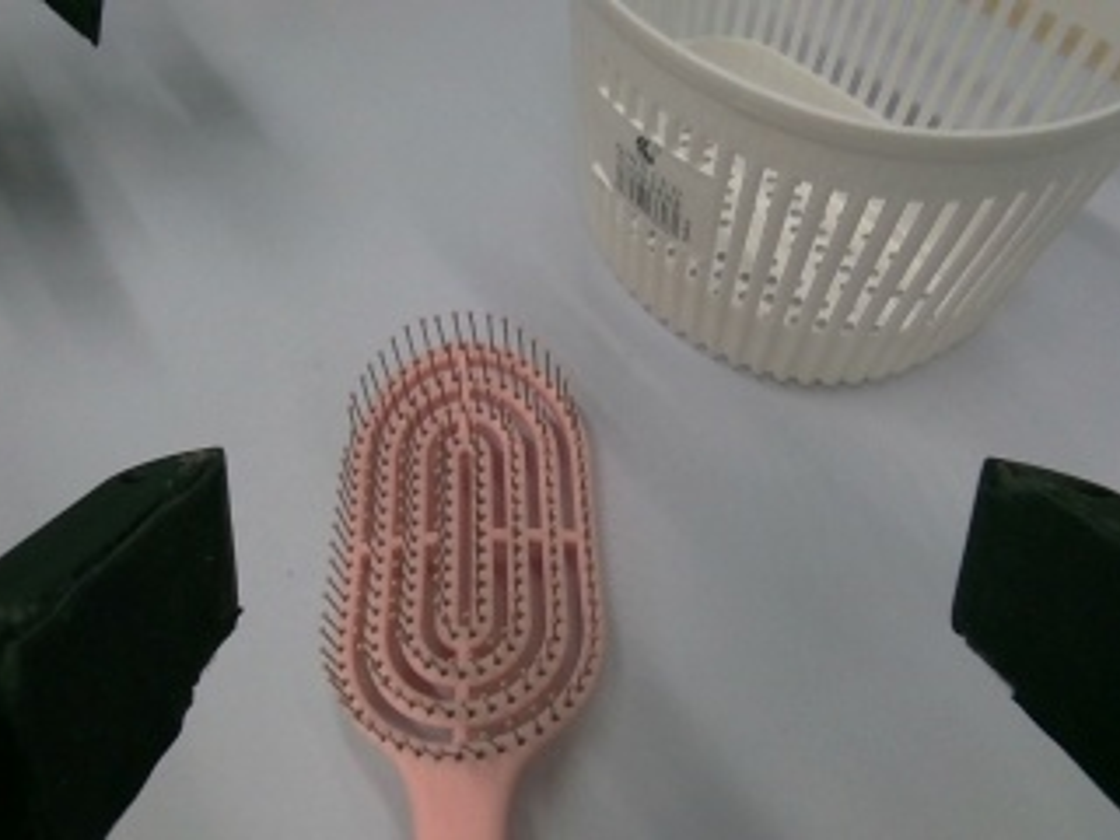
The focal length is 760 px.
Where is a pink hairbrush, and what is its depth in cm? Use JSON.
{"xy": [463, 635], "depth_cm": 19.1}
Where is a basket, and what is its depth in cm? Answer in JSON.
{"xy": [848, 152], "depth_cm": 16.1}
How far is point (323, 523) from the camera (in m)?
0.228
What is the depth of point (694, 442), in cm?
23.4
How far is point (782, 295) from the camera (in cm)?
20.5
